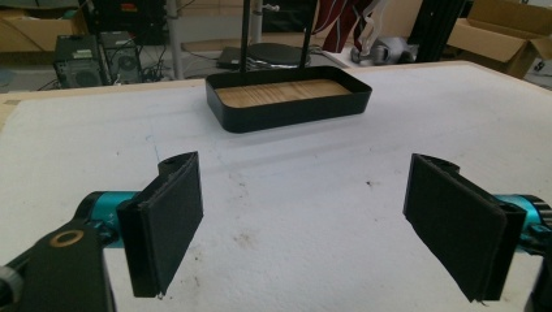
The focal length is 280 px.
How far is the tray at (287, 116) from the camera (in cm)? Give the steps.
Actual size: about 19.8 cm
Edge pixels: (208, 104), (370, 92)
Apparent size = sqrt((370 - 208)^2 + (104 - 92)^2) = 162 px
Distance from the camera = focal length * actual size / apparent size = 280 * 19.8 / 162 = 34.2 cm
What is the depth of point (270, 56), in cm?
122.1
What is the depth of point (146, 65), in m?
2.071
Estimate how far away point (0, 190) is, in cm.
21.3
